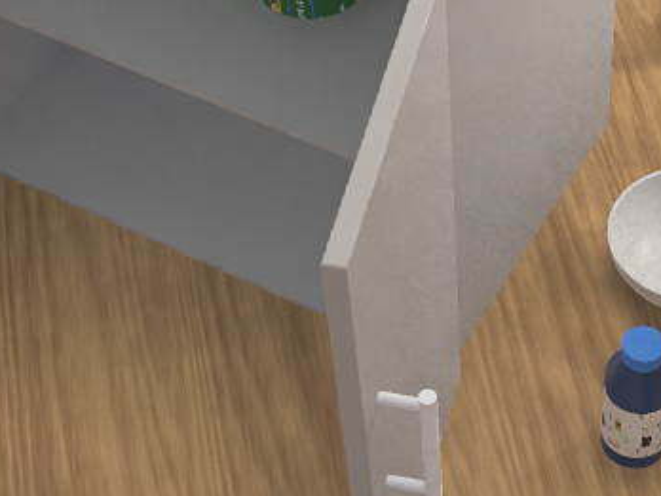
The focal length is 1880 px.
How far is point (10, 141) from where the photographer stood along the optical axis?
62.67 inches

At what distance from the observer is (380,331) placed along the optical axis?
1079mm

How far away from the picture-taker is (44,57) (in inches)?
64.43

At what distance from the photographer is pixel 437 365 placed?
1.304m

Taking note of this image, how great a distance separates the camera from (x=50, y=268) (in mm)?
1512

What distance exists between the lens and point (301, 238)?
1.505 metres

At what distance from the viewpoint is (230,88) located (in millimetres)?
1327

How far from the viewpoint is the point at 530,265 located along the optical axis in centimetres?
147.8
